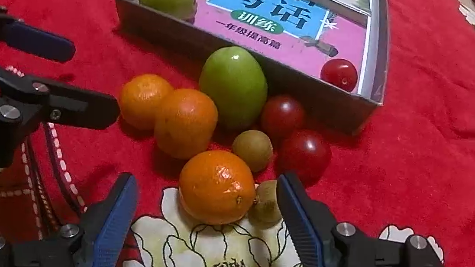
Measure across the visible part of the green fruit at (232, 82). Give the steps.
True size ≈ 4.9 cm
Endpoints: (214, 52), (255, 120)
Size in the image = sqrt((255 - 214)^2 + (120 - 52)^2) = 79 px
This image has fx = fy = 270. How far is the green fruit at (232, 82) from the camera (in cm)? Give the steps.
Depth = focal length * true size / size in the image = 270 * 4.9 / 79 = 16.7 cm
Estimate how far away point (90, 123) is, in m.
0.118
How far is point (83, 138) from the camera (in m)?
0.166
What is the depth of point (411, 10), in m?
0.273
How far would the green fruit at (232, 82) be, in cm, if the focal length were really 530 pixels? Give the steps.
Depth = focal length * true size / size in the image = 530 * 4.9 / 79 = 32.9 cm
